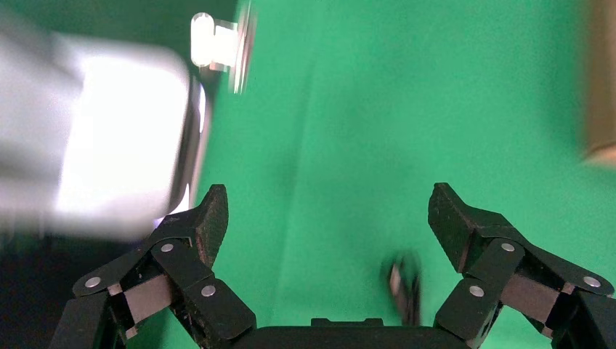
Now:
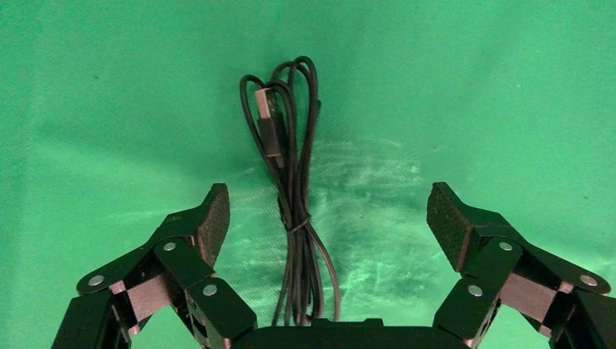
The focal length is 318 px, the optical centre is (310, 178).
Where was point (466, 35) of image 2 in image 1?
[483, 205]
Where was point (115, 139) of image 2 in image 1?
[309, 279]
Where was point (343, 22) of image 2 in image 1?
[417, 208]
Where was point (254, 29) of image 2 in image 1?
[374, 216]
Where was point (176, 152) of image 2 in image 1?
[340, 283]
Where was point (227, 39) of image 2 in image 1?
[361, 223]
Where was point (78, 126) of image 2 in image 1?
[291, 274]
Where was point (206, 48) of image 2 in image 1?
[352, 228]
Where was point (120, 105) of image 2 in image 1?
[312, 262]
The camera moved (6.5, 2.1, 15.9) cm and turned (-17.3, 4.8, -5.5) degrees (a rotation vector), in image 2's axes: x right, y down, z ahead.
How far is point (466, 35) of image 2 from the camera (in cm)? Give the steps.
Same point in image 1: (483, 205)
Lens distortion: small
With the camera's turn undone = (483, 205) rotated by (17.3, -4.8, 5.5) degrees = (453, 124)
Parallax in y = 124 - 35 = 89 px
Pixels from centre = 124 - 178 = -54 px
Depth = (focal length * move down - pixels from centre * move ahead) / parallax = (318 * 2.1 - (-54) * 15.9) / 89 = (667.8 - (-858.6)) / 89 = 1526.4 / 89 = 17.2 cm
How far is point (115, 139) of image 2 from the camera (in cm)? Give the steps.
Same point in image 1: (309, 279)
Lens distortion: small
With the camera's turn undone = (309, 279) rotated by (17.3, -4.8, 5.5) degrees = (278, 178)
Parallax in x = 278 - 115 = 163 px
Pixels from centre = 278 - 310 = -32 px
Depth = (focal length * move right - pixels from centre * move ahead) / parallax = (318 * 6.5 - (-32) * 15.9) / 163 = (2067 - (-508.8)) / 163 = 2575.8 / 163 = 15.8 cm
